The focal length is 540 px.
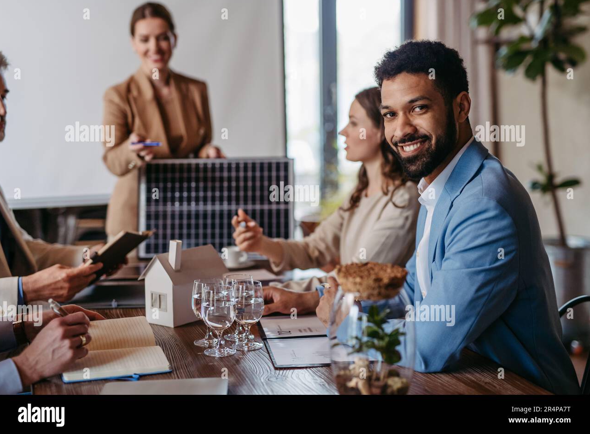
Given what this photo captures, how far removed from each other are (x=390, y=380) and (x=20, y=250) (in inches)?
61.6

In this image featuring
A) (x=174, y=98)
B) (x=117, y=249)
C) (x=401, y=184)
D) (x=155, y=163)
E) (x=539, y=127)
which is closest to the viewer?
(x=117, y=249)

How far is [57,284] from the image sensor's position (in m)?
1.63

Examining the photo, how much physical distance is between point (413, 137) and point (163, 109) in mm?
2280

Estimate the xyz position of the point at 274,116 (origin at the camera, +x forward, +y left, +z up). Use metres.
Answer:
(3.85, 0.15, 0.71)

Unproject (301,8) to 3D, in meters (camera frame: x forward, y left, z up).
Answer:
(4.21, -0.05, 1.63)

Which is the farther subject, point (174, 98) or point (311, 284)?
point (174, 98)

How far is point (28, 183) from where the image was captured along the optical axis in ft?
10.9

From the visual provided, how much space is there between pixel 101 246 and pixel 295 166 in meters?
2.26

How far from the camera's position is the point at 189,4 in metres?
3.73

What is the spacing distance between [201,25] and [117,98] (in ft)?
2.98

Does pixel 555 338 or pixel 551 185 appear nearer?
pixel 555 338

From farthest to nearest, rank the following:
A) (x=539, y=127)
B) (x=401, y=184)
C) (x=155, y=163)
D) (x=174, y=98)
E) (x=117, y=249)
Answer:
(x=539, y=127)
(x=174, y=98)
(x=155, y=163)
(x=401, y=184)
(x=117, y=249)

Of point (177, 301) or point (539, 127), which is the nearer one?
point (177, 301)

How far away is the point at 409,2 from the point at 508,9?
3.48 ft

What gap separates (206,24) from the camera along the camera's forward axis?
3.75 metres

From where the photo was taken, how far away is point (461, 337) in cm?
114

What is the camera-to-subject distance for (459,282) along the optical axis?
3.77ft

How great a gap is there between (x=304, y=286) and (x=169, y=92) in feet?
6.89

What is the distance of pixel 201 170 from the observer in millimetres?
2475

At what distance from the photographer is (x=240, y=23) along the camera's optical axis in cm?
379

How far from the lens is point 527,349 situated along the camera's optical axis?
4.13 feet

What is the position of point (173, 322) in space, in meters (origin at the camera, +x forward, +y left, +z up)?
(1.42, 0.32, -0.28)
